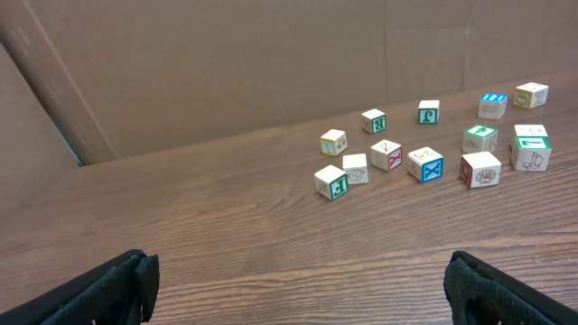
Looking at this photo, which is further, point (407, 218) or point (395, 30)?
point (395, 30)

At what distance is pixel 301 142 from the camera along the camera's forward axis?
1.789 feet

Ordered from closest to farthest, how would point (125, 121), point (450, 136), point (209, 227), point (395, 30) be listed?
1. point (209, 227)
2. point (450, 136)
3. point (395, 30)
4. point (125, 121)

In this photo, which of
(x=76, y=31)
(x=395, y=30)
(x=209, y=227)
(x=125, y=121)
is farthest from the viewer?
(x=125, y=121)

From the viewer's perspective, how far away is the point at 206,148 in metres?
0.617

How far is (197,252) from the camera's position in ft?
1.155

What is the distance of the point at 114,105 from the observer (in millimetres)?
656

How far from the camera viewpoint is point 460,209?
32.1cm

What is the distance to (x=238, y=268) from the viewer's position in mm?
317

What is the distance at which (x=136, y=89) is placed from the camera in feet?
2.074

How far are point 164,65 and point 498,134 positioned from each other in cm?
61.1

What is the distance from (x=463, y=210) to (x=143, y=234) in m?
0.407

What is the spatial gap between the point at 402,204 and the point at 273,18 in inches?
15.92

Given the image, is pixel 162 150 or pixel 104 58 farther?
pixel 162 150

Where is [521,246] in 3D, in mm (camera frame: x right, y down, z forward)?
(213, 76, 267)

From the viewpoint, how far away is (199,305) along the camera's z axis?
287mm

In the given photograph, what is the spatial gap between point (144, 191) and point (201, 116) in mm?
217

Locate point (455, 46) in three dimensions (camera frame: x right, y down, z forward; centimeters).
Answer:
(31.2, -22.1, 54.9)

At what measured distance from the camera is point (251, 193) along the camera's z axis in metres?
0.436

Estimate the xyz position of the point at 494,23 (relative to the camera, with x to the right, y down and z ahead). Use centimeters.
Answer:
(37.2, -25.4, 52.9)

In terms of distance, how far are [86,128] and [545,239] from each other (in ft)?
2.793

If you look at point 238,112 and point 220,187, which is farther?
point 238,112

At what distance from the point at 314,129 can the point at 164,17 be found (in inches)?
13.98
